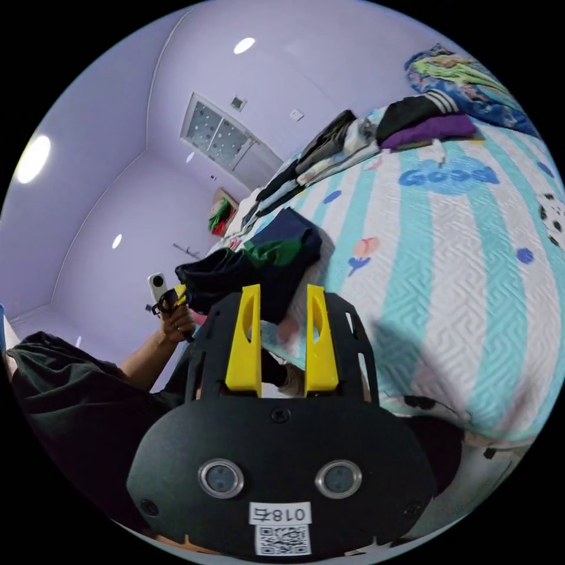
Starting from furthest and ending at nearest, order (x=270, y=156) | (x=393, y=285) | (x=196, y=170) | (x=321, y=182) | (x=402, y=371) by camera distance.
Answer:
(x=196, y=170), (x=270, y=156), (x=321, y=182), (x=393, y=285), (x=402, y=371)

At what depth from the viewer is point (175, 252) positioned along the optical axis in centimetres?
225.7

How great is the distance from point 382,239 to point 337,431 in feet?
0.927

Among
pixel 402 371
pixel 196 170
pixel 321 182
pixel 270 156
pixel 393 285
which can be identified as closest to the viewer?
pixel 402 371

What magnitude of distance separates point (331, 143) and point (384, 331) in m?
0.588

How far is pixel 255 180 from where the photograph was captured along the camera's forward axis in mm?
1902

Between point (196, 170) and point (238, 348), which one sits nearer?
point (238, 348)

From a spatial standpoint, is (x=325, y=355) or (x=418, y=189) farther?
(x=418, y=189)

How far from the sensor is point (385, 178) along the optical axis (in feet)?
1.002

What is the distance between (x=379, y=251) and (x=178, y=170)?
3.314m

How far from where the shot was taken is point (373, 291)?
21.2 cm

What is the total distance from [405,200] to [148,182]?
3.319 m

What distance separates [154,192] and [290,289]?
3070mm

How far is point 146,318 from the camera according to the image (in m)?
1.944

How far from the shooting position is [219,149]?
1554 millimetres

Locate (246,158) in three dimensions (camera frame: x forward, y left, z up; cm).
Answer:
(159.3, 41.7, 153.6)

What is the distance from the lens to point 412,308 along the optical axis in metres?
0.161

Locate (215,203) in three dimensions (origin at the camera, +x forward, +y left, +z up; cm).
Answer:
(237.8, 106.8, 137.3)

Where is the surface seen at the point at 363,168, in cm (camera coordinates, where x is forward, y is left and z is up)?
(39.9, -25.3, 37.0)

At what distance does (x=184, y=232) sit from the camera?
2.315 metres

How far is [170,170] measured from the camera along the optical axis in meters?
2.031

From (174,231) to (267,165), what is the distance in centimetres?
172.7
